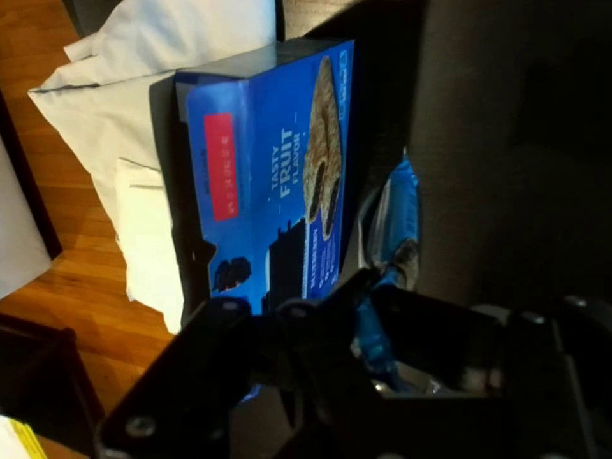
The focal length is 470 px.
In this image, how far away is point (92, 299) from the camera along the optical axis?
190.2 cm

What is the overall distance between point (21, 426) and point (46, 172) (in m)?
1.01

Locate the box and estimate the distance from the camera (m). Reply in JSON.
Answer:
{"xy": [259, 179], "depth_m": 0.232}

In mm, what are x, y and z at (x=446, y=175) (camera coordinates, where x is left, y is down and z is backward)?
(-100, -39, -341)

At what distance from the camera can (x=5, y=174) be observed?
5.221 feet

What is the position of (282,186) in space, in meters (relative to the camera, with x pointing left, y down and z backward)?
(0.014, -0.024, -0.260)

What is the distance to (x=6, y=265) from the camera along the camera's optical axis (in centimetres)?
160.8

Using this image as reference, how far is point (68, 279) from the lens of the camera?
190.0 centimetres

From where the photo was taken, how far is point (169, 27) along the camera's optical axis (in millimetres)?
343

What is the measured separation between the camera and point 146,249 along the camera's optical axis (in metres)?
0.44

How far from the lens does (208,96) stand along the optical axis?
0.20m

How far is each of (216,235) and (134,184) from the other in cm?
22.0

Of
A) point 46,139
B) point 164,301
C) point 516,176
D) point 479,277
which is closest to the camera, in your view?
point 516,176

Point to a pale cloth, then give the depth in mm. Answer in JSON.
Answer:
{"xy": [124, 127], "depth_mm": 393}

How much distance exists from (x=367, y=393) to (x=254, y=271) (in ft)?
0.55

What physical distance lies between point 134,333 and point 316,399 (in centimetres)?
198.2

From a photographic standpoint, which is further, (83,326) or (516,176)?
(83,326)

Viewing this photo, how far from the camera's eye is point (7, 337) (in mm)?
2132

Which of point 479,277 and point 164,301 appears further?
point 164,301
